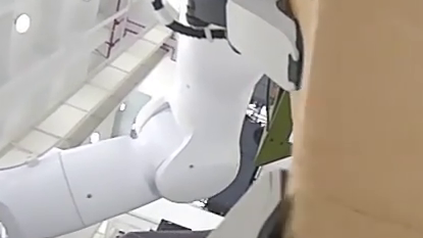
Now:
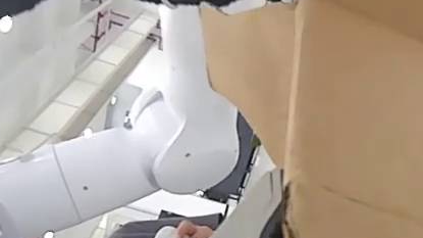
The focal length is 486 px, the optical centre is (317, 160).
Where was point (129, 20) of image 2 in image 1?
[145, 29]
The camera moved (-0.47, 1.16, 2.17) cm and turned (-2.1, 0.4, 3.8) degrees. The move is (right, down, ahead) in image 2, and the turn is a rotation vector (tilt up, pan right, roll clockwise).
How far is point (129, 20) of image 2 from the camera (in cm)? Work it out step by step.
Match in image 1: (145, 29)
Lens distortion: small
With the camera's turn undone = (145, 29) rotated by (2.1, -0.4, -3.8) degrees = (130, 21)
Disparity in x = 130 - 129 = 1 px, too small to triangulate
Depth ≈ 676.2 cm
